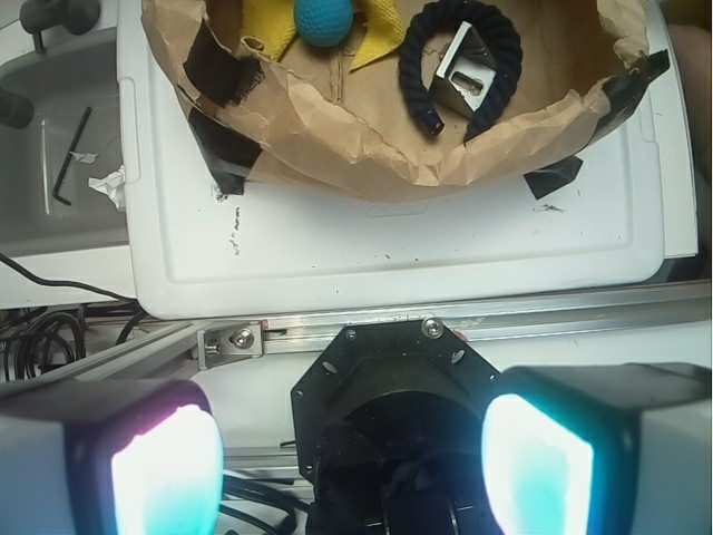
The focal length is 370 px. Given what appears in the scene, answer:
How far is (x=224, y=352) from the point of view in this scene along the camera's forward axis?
0.890ft

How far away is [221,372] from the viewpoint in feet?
0.930

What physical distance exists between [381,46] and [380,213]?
5.04 inches

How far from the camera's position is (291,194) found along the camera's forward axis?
0.283m

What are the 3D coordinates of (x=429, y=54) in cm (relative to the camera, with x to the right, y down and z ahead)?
(6.9, -16.6, 27.2)

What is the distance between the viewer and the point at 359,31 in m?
0.278

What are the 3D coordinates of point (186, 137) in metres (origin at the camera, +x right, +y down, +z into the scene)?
(-0.119, -0.106, 0.283)

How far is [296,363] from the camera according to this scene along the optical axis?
0.283 metres

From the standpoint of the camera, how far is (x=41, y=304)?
11.41 inches

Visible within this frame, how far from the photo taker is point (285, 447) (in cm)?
27.9

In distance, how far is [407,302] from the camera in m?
0.279

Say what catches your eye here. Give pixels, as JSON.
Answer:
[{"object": "white board", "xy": [390, 235]}, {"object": "blue rope", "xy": [414, 67]}, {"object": "Allen key", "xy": [69, 156]}, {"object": "aluminium rail", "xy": [535, 318]}]
